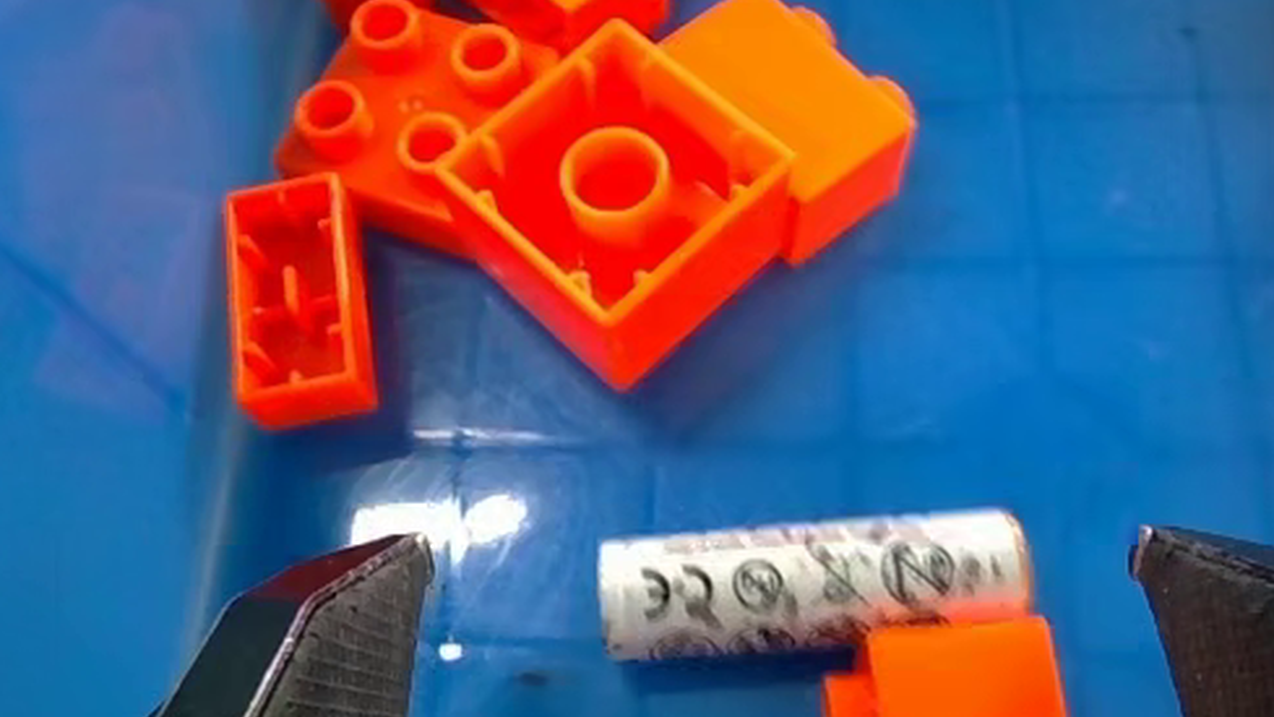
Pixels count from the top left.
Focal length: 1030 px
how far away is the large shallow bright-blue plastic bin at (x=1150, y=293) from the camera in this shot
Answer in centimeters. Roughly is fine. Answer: Its depth is about 14 cm.
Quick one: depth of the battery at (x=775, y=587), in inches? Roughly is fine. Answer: 5 in or so.
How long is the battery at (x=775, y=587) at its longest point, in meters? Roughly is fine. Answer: It comes to about 0.05 m.
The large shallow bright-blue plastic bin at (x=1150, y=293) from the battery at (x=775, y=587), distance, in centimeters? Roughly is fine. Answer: Close to 7 cm.
